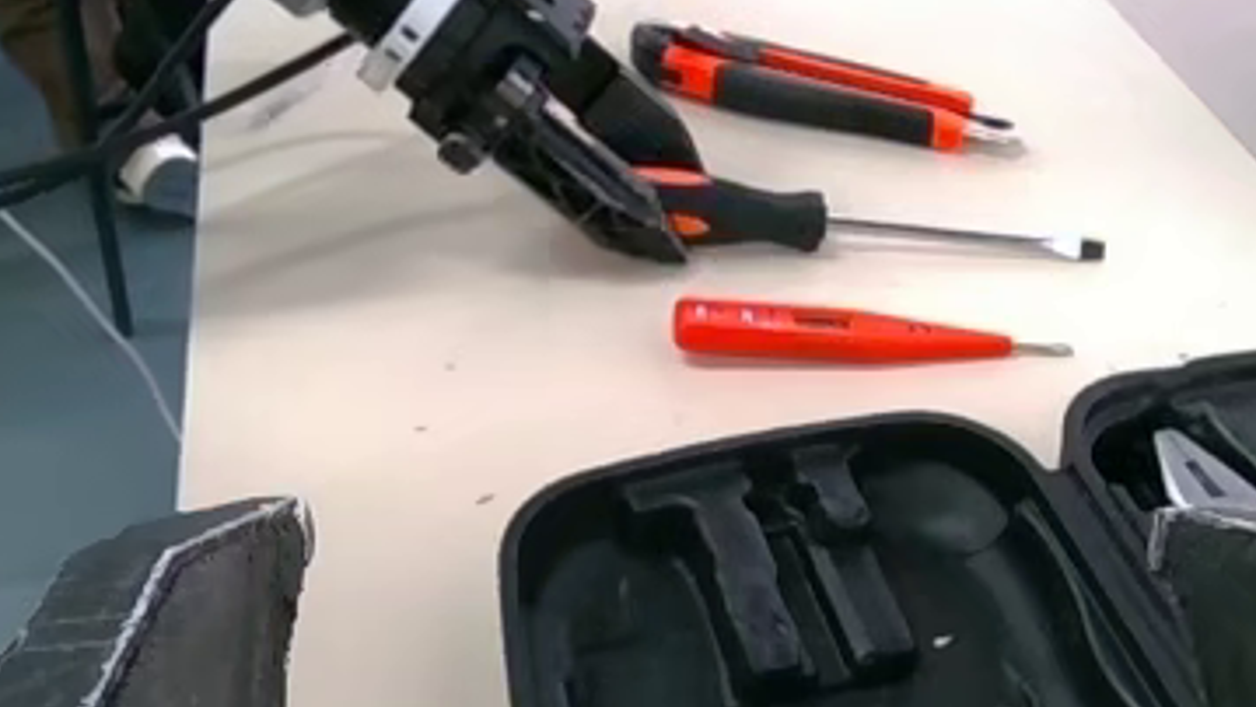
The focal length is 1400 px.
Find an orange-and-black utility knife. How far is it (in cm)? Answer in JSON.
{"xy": [750, 75], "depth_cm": 52.2}
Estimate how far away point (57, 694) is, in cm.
6.5
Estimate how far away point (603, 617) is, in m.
0.341
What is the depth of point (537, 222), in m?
0.481
